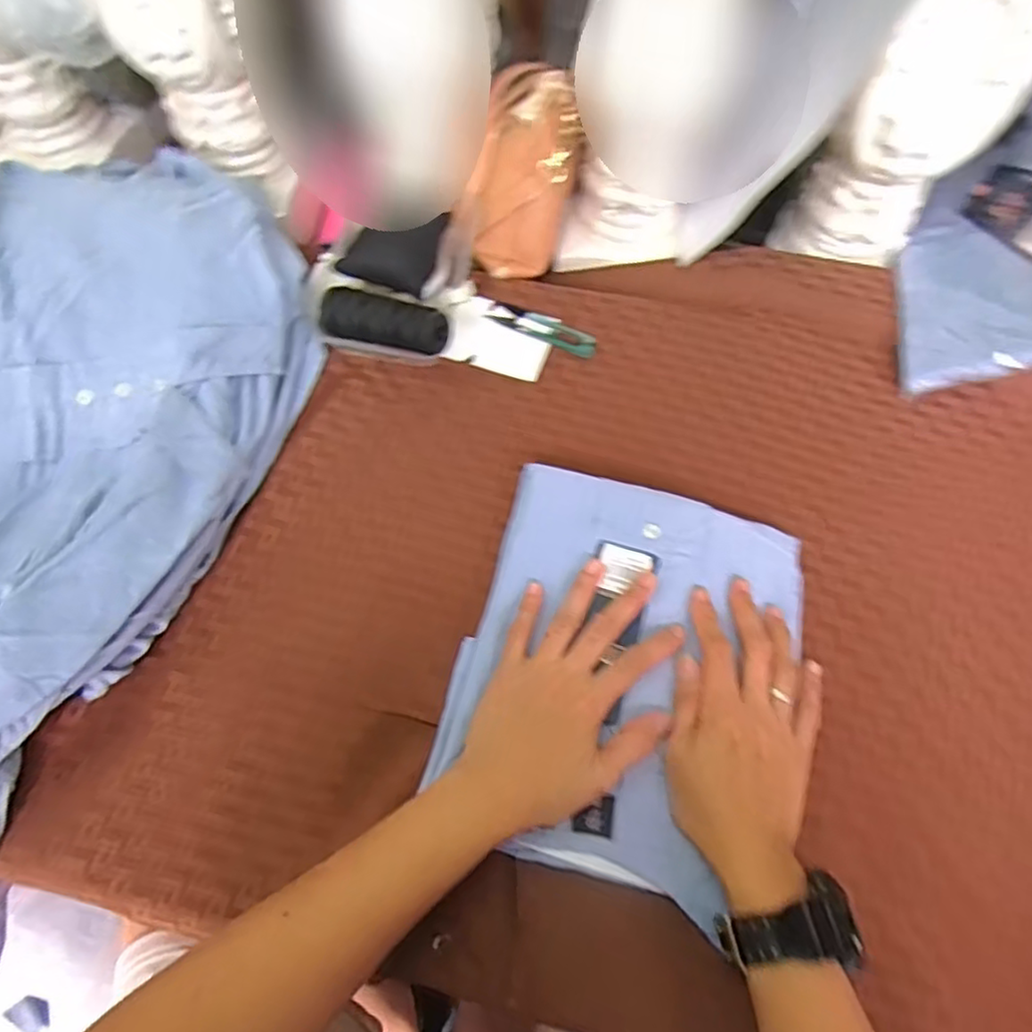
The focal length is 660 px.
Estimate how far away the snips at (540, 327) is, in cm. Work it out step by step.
Edges: (490, 306), (596, 350)
True span ≈ 10.2 cm
Span in the image = √((596 − 490)² + (350 − 306)²) = 115 px
Distance from the camera = focal length × true span ÷ span in the image = 660 × 10.2 ÷ 115 = 58.5 cm
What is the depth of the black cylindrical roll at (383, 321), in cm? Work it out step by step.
Edges: (319, 309), (449, 333)
True span ≈ 10.8 cm
Span in the image = √((449 − 319)² + (333 − 309)²) = 132 px
Distance from the camera = focal length × true span ÷ span in the image = 660 × 10.8 ÷ 132 = 54.0 cm
